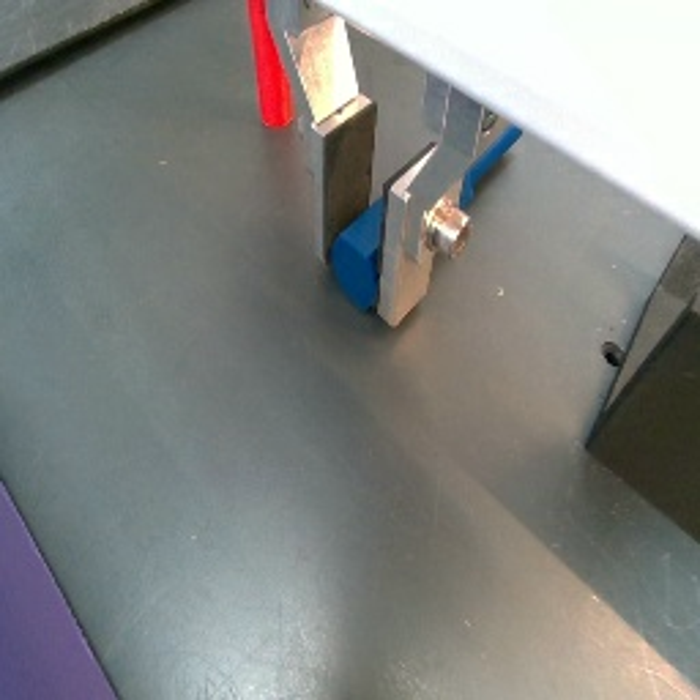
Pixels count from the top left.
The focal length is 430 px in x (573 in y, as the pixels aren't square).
Operator: From where the camera sits, does the grey floor at (274, 520) lie nearer than the spot at (321, 173)? (Y/N)
Robot: Y.
Operator: Estimate the distance between the camera and the spot at (334, 572). Measure in cm. A rough figure will do. Leave out the unit.
Robot: 11
Operator: does the spot at (266, 64) sit further than 29 centimeters away from the lens
(Y/N)
Robot: N.
Operator: What's the range from the camera to the spot at (321, 299) (cm)? A rough figure will do. Leave out the unit.
Robot: 15
